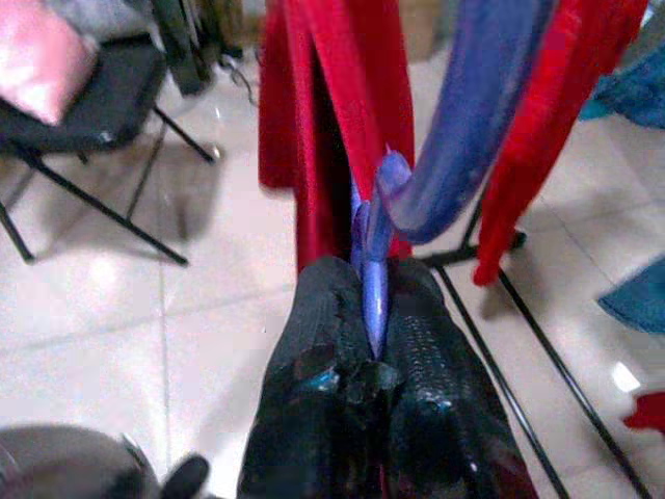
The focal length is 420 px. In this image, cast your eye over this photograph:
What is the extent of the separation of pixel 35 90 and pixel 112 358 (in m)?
0.55

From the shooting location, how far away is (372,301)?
0.07 metres

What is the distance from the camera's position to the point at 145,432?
0.81m

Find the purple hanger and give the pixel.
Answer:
[458,125]

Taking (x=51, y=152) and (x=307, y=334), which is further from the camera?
(x=51, y=152)

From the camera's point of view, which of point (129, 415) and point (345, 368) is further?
point (129, 415)

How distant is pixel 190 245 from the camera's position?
107.9cm

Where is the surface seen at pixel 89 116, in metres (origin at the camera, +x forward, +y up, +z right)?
(0.839, 0.254, -0.480)

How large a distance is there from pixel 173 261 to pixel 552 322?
0.92 m

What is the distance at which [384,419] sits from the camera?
0.06 metres

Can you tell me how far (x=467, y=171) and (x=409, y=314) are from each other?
0.98 inches

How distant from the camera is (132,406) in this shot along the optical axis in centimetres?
84.0

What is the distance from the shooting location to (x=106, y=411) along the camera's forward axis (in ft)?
2.74

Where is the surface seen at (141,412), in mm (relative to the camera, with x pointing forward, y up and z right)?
(834, -336, -375)

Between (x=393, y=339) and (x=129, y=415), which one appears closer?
(x=393, y=339)

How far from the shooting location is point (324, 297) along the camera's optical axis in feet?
0.23

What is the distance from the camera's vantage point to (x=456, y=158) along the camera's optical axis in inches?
2.39

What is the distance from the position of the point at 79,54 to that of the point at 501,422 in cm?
103.9
